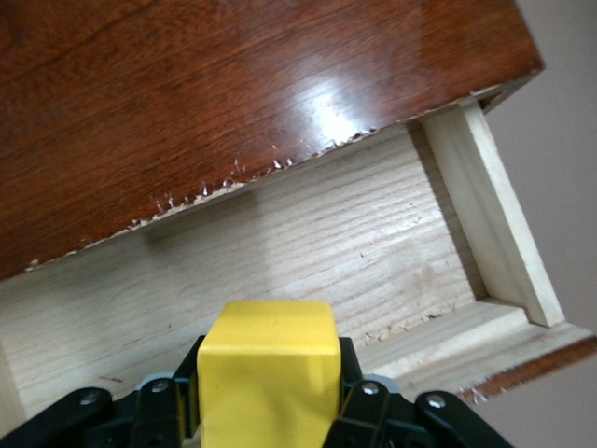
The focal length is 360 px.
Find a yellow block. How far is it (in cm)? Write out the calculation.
Pixel: (268, 358)
Endpoints: (199, 374), (340, 374)
Size in the image = 340 - 199 = 141 px
Physical size ≈ 4.6 cm
Depth = focal length × physical size / size in the image = 360 × 4.6 / 141 = 11.7 cm
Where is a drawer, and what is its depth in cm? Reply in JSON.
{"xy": [398, 228], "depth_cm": 23.7}
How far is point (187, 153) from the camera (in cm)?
15.0
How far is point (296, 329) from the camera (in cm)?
13.0
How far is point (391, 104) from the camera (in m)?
0.152
